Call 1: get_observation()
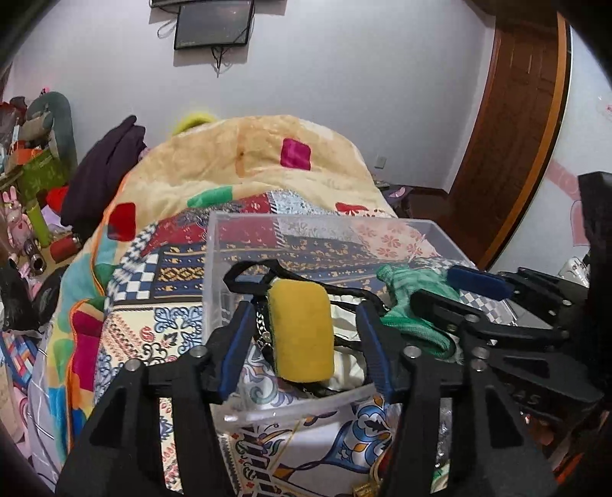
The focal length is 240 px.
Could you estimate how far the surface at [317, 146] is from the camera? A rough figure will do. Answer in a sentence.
That's 0.62 m.

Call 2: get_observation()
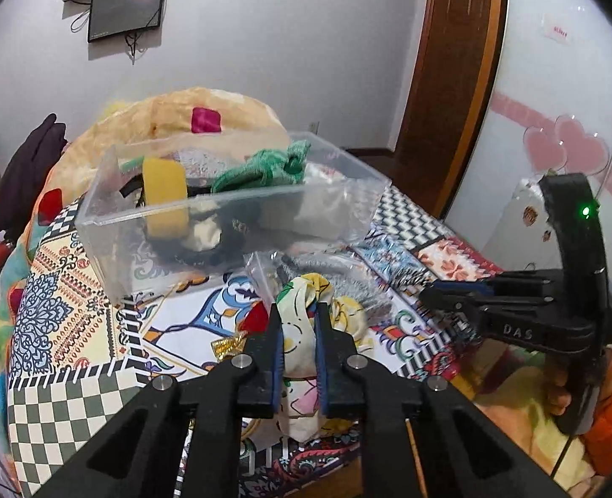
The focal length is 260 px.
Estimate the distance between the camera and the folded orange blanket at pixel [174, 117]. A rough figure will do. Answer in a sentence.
Its depth is about 0.55 m.

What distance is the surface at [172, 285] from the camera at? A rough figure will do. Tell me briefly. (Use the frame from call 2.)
Somewhere near 0.18 m.

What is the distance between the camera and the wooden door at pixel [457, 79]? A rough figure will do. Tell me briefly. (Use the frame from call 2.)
Roughly 1.38 m.

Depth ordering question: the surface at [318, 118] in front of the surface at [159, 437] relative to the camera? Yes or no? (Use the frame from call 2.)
No

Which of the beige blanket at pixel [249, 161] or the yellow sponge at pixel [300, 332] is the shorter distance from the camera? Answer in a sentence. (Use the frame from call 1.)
The yellow sponge is closer.

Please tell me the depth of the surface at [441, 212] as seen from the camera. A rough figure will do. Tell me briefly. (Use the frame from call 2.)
Somewhere near 1.26 m.

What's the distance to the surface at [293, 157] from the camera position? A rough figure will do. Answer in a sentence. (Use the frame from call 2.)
I'd estimate 0.22 m.

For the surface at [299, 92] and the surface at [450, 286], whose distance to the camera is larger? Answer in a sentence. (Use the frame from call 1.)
The surface at [299, 92] is farther.

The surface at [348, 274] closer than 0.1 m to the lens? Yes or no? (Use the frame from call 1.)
No

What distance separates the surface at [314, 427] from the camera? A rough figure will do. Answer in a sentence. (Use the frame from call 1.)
I'd say 0.14 m.

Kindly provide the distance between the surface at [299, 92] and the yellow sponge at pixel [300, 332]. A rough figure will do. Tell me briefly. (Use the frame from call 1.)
1.42 m or so.

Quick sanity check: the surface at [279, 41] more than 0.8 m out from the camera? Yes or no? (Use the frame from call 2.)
Yes

